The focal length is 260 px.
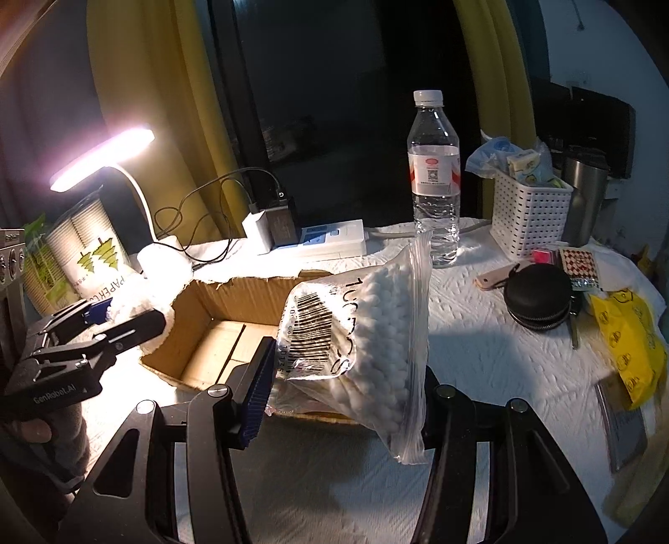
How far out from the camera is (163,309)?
0.15 metres

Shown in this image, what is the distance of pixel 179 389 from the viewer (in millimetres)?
239

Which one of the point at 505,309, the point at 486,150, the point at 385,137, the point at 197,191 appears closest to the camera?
the point at 505,309

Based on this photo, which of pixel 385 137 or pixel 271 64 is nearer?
pixel 271 64

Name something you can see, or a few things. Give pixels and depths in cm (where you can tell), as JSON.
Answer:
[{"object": "glossy swab bag", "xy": [368, 343], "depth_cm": 8.3}, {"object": "yellow printed bag", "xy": [631, 335]}, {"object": "white embossed tablecloth", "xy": [481, 347], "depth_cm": 21.8}]

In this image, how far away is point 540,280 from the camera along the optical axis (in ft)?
0.67

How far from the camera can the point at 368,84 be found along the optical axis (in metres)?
0.60

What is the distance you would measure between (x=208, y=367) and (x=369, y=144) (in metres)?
0.72

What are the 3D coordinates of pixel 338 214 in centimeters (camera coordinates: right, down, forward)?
(2.7, -19.5, 83.2)

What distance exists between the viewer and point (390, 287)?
0.311 ft

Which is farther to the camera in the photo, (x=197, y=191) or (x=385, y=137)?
(x=385, y=137)

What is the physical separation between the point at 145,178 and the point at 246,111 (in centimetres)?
34.7

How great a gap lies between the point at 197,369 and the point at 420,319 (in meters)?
0.27

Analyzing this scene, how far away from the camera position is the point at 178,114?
1.364ft

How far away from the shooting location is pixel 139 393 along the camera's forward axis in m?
0.23

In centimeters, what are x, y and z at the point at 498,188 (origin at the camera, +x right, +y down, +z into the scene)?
(24.7, -12.5, 30.7)

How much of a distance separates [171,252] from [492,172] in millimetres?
559

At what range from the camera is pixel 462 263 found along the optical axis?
32.1cm
